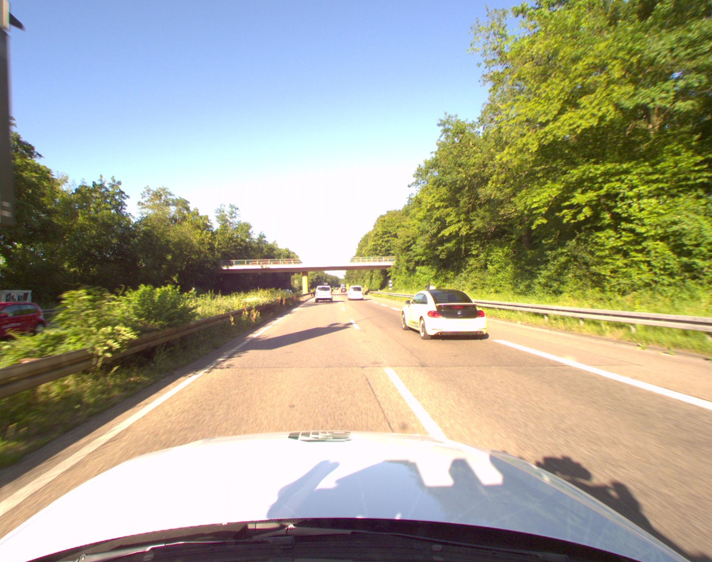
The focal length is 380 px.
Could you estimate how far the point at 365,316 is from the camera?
19390 mm

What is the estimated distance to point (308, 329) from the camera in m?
13.9

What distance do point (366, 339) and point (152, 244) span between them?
3414 cm

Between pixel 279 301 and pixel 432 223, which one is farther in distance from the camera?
pixel 432 223

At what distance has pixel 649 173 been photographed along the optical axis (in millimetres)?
14881

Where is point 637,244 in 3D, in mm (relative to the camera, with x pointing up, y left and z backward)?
(1316, -10224, -15334)

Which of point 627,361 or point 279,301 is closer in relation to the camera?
point 627,361

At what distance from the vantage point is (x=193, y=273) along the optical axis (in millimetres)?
54790

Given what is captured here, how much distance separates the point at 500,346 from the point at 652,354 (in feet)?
9.67

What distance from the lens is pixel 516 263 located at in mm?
24936

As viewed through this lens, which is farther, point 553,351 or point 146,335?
point 553,351

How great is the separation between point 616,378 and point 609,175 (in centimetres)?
1097

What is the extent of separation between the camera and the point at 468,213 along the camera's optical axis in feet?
92.3

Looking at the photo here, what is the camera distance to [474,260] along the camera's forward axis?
30961 millimetres

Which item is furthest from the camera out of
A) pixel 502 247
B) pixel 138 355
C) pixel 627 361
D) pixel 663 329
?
pixel 502 247

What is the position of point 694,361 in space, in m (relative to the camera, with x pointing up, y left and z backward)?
(-1.58, -6.60, -8.31)

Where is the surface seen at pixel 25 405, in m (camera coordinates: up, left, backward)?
(-1.40, 3.78, -3.91)

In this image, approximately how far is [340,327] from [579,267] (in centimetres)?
1219

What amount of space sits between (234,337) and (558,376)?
870cm

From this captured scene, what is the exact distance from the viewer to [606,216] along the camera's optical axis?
16.3 metres

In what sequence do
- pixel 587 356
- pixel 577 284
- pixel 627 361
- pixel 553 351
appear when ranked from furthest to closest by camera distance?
pixel 577 284 > pixel 553 351 > pixel 587 356 > pixel 627 361

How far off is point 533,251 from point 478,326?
15772 millimetres

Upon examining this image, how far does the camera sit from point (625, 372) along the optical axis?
283 inches
